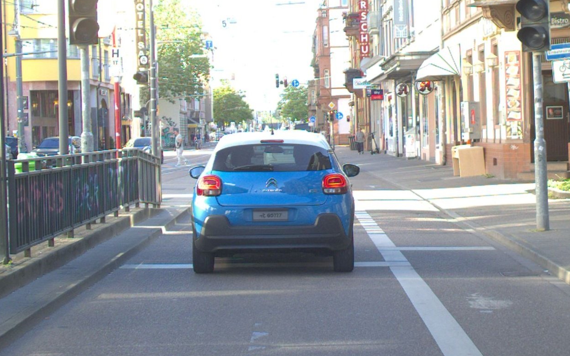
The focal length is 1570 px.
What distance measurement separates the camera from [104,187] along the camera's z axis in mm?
19846

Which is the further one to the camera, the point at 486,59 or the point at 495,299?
the point at 486,59

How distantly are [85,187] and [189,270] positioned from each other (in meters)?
2.04

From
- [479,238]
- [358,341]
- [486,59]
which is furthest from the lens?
[486,59]

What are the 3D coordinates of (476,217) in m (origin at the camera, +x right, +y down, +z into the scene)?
(3.11, 0.64, 25.51)

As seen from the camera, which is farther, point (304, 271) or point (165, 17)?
point (165, 17)

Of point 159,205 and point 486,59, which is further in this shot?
point 486,59

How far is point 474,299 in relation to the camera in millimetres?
13585

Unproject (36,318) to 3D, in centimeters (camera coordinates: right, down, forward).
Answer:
(-188, 105, 1194)

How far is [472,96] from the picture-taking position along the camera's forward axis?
48286mm

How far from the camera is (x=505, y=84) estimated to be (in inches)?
1567

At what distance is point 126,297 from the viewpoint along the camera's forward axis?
14.2m

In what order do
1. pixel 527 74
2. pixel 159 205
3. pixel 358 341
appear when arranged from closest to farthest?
pixel 358 341, pixel 159 205, pixel 527 74

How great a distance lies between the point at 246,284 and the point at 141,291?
1.08 meters

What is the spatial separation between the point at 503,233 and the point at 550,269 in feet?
17.8

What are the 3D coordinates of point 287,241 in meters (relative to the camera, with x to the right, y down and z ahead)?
(0.03, 0.62, 15.61)

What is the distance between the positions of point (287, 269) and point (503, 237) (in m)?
5.25

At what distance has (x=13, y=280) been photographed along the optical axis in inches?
517

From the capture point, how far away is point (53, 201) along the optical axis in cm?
1592

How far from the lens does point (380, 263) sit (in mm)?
17203

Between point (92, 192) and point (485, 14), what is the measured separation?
2550 cm

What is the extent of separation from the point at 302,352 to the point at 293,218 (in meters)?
4.94

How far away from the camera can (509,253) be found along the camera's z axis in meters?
18.5
